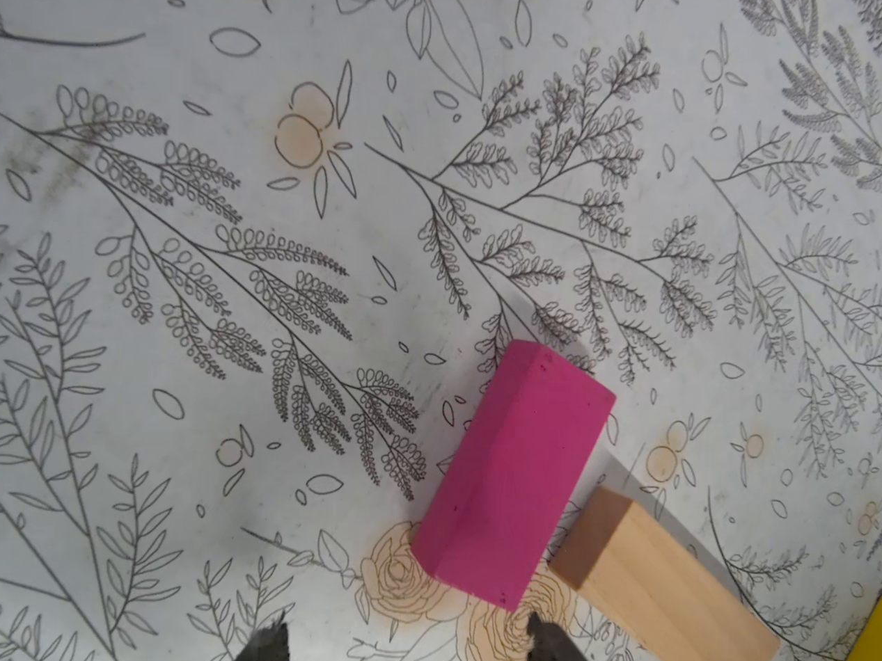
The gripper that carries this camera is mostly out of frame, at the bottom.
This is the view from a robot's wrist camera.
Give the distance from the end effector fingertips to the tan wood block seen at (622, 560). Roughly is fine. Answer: 3 in
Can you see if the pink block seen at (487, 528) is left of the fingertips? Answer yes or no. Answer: No
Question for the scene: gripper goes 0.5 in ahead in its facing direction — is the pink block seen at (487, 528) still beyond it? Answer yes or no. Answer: Yes
